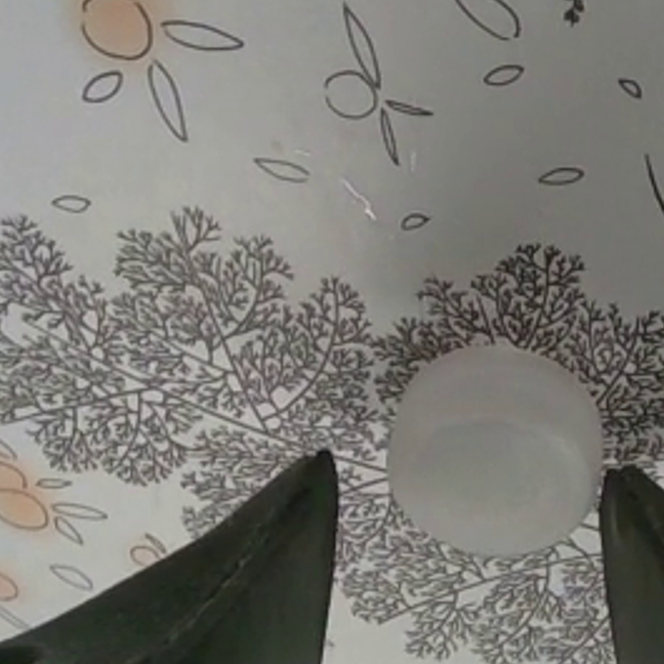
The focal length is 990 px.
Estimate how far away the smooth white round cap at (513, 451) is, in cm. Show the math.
Actual span ≈ 3.1 cm
Endpoints: (389, 451), (602, 451)
Span in pixels = 602 − 389 = 213 px
Depth = focal length × actual span / span in pixels = 990 × 3.1 / 213 = 14.4 cm
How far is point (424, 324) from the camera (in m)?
0.147
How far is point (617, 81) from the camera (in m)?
0.123
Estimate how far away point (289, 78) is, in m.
0.129
